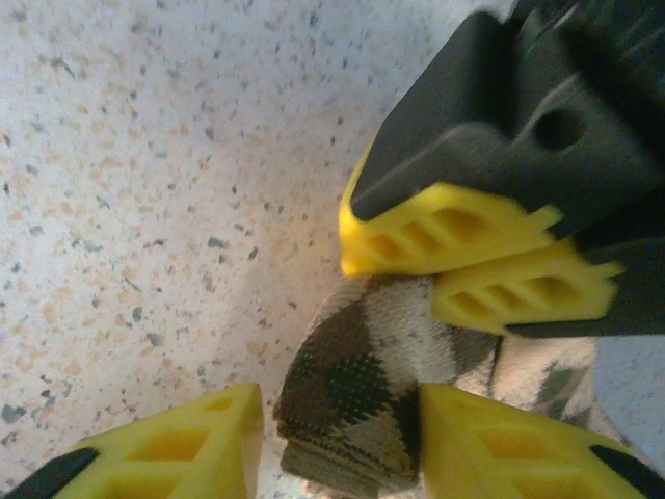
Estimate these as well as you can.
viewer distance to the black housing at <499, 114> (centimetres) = 5.7
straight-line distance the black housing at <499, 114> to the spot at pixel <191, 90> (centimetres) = 9.1
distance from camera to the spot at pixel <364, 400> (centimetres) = 8.7
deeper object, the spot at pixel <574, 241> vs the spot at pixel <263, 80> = spot at pixel <263, 80>
